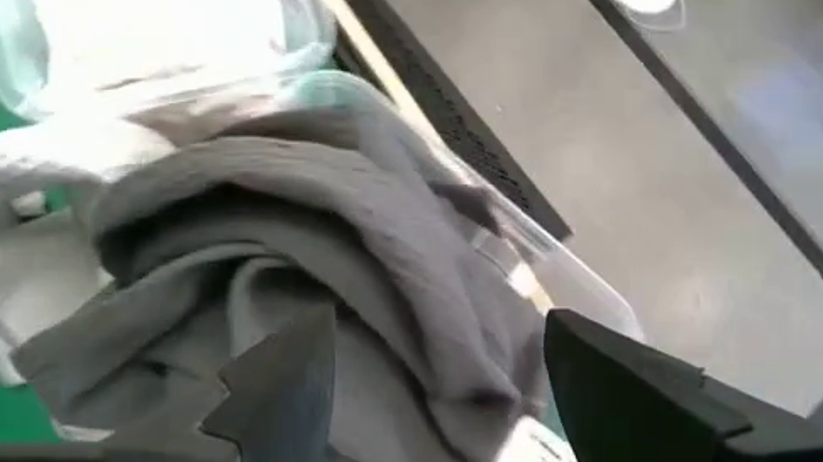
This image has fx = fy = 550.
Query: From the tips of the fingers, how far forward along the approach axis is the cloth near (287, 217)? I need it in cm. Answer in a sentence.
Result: The fingertips would come level with the cloth near (287, 217) after a forward move of 10.9 centimetres.
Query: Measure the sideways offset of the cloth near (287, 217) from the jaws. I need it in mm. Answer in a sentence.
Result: To be in line with the cloth near (287, 217), the fingertips should slide 52 millimetres to the left.
